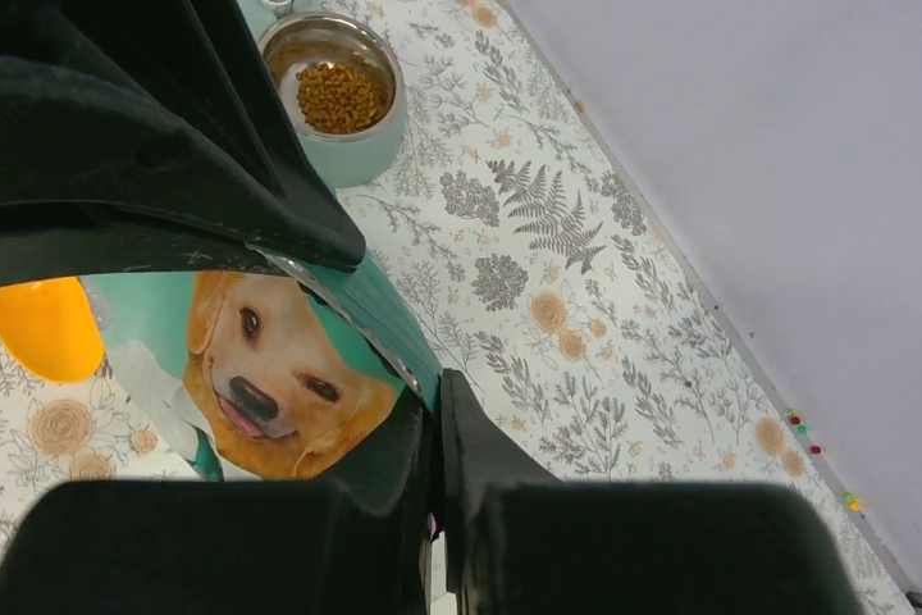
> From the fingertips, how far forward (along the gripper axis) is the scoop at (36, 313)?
17.8 centimeters
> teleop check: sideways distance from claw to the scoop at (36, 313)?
left by 30.0 centimeters
